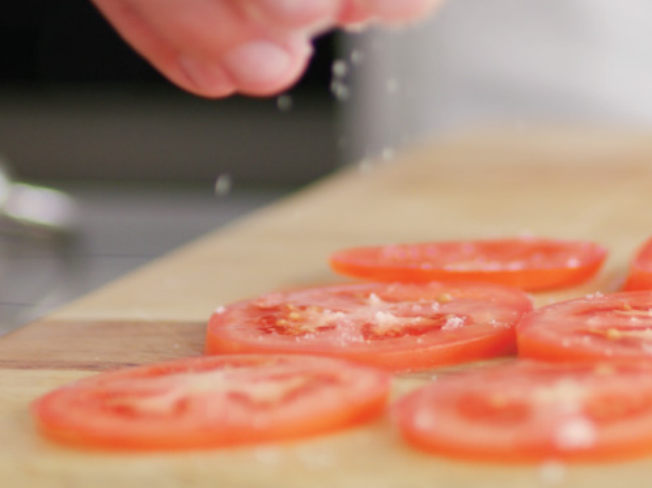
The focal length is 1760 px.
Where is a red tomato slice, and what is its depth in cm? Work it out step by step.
Location: (211, 402)
Endpoints: (36, 415), (386, 389)
Size in the image = sqrt((386 - 36)**2 + (415 - 389)**2) = 351 px
Physical size ~ 6.3 cm
Depth = focal length * physical size / size in the image = 1760 * 6.3 / 351 = 31.6 cm
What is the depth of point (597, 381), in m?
0.31
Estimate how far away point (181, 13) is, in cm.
30.1
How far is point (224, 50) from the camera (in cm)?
30.2
